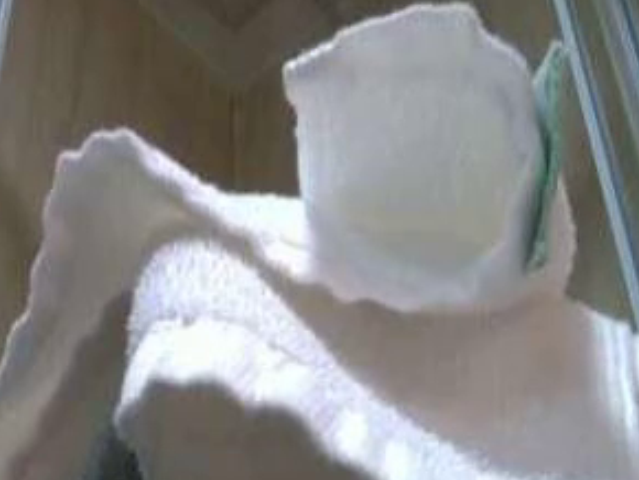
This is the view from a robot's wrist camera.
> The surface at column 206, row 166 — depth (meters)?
1.502 meters
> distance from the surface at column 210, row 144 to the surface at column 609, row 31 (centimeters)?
96.2 centimeters
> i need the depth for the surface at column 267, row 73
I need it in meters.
1.636 meters
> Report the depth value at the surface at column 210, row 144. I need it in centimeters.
155.3 centimeters
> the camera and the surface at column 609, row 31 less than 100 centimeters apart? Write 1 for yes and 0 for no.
1
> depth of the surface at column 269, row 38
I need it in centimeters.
160.4 centimeters
